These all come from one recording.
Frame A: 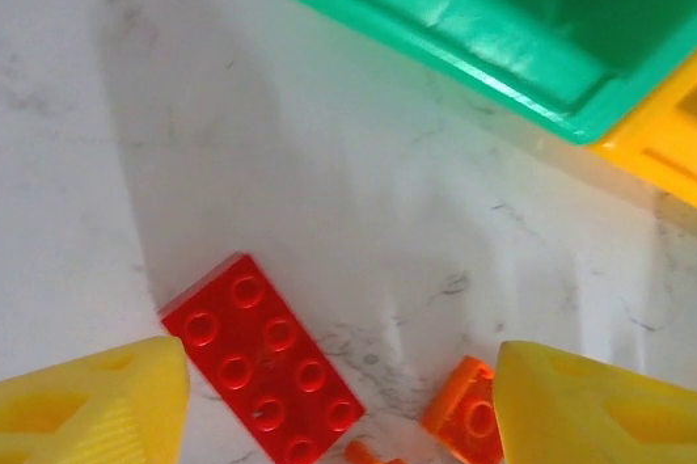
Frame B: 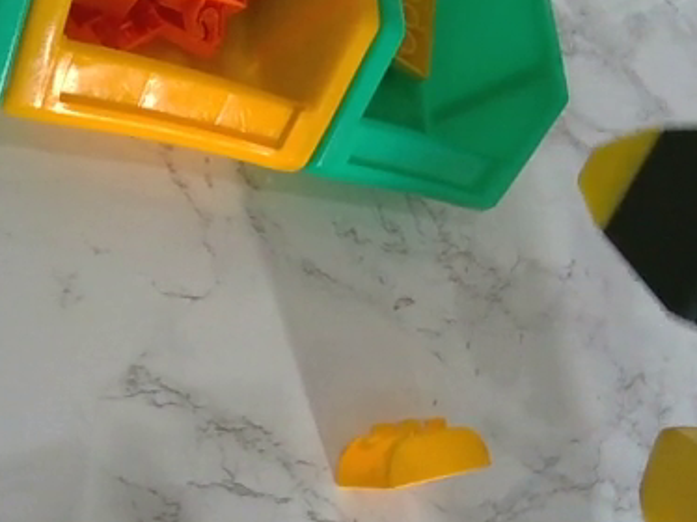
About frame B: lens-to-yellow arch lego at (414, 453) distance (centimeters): 29.4
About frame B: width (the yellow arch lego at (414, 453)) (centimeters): 2.8
